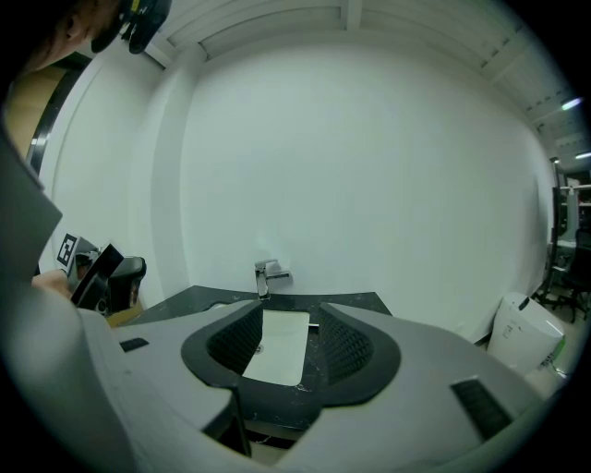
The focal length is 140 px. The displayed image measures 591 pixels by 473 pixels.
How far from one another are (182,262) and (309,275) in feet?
2.407

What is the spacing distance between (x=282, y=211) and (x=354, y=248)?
352 millimetres

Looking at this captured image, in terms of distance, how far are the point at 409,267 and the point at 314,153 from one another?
2.221 ft

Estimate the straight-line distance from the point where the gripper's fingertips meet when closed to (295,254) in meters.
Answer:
0.511

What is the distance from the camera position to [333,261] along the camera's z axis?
58.9cm

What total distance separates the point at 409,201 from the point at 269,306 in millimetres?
759

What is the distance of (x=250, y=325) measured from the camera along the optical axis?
0.089 metres

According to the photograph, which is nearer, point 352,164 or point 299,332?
point 299,332

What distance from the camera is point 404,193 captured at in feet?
1.675

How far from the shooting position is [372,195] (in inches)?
21.19

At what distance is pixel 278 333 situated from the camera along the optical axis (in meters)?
0.388

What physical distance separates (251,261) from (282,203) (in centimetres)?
31.4

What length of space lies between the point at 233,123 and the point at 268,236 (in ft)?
2.140

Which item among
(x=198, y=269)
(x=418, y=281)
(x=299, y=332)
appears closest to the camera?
(x=299, y=332)

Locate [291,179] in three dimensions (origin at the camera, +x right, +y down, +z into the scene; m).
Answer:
(-0.013, -0.240, 0.590)

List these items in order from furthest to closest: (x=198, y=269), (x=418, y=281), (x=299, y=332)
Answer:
1. (x=198, y=269)
2. (x=418, y=281)
3. (x=299, y=332)

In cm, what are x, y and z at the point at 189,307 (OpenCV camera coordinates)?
(-46.5, 32.6, 49.4)

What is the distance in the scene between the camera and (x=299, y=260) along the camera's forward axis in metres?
0.615

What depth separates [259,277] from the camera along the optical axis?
572 millimetres

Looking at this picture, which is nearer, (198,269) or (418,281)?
(418,281)

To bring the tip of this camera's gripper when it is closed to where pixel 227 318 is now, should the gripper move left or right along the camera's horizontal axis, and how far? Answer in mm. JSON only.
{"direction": "left", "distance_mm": 35}

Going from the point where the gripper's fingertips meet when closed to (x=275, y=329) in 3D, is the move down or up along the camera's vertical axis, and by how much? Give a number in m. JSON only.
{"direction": "down", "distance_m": 0.268}

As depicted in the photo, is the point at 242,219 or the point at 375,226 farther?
the point at 242,219

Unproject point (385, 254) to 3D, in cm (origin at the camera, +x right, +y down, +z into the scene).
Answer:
(40.2, 9.0, 54.6)

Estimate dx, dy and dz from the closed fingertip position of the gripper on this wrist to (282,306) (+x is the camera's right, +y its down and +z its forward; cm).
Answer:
(-4.2, 24.0, 42.2)

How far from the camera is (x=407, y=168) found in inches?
19.58

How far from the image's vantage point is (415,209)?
50.7 cm
